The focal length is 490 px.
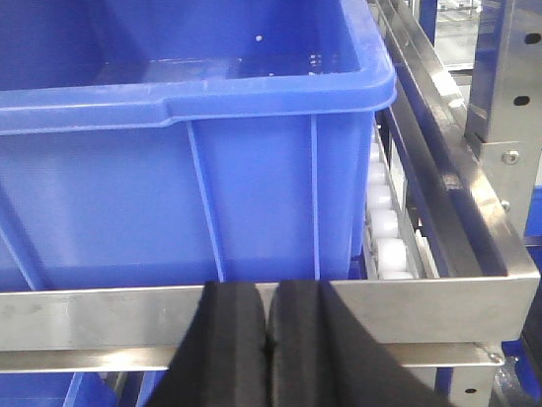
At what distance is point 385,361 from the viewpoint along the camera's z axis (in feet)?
0.27

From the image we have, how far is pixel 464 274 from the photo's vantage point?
0.38 metres

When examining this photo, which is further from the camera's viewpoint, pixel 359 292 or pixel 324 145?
pixel 359 292

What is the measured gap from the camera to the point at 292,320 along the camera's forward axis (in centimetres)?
9.8

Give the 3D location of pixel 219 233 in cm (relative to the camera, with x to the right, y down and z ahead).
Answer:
(-3.4, 2.0, 32.4)

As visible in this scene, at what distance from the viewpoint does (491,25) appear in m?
0.39

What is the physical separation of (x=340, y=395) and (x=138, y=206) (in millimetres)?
251

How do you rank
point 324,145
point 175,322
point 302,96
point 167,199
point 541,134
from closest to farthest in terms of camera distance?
point 302,96
point 324,145
point 167,199
point 175,322
point 541,134

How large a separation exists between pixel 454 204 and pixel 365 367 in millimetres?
373

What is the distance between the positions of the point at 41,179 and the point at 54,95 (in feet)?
0.22

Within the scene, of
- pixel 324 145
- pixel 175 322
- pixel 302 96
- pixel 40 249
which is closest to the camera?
pixel 302 96

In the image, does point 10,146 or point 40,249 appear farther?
point 40,249

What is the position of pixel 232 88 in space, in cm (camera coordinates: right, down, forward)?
(-2.0, -5.9, 24.6)

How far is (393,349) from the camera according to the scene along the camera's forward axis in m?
0.37

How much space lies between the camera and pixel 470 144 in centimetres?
44.8

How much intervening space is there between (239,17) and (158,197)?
18.07 inches

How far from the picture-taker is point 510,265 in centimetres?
32.8

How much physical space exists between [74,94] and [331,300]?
202 millimetres

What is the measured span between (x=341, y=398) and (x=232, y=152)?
0.701ft

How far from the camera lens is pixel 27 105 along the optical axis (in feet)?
0.81

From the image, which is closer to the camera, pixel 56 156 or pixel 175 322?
pixel 56 156

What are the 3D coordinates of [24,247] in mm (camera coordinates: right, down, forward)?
(-169, 30, 337)

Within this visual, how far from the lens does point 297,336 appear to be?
94 mm
